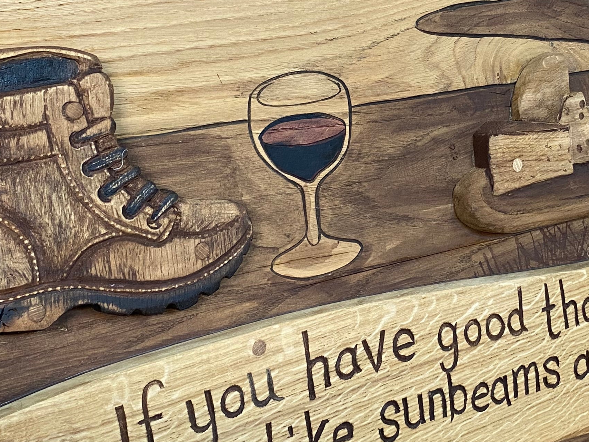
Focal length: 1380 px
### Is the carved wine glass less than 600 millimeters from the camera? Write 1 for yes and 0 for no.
0

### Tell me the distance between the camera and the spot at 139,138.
913 millimeters

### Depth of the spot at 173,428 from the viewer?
888 millimeters

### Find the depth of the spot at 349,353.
962 millimeters

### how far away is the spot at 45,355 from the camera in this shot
865 millimeters

